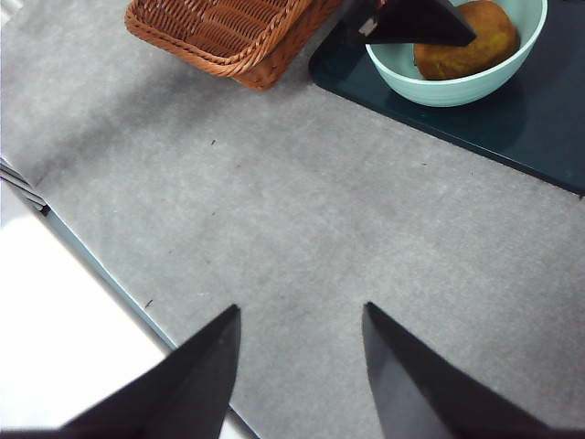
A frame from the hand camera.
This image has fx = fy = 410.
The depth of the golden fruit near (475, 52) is 11.3 in.
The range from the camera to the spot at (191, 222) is 14.4 in.
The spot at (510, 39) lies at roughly 11.2 in from the camera.
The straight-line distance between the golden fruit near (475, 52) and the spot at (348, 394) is 9.7 in.
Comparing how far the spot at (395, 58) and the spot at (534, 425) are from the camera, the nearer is the spot at (534, 425).
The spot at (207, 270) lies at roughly 13.4 in from the camera.
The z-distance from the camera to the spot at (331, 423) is 10.4 in.
